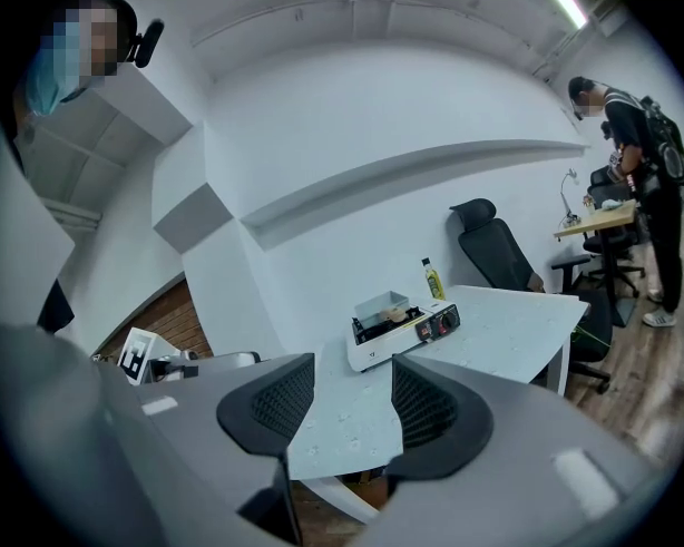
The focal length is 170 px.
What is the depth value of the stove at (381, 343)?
40.7 cm
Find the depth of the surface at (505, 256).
64.0 cm
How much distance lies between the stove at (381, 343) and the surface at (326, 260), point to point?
52.5 cm
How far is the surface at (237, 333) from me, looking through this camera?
67.6 cm
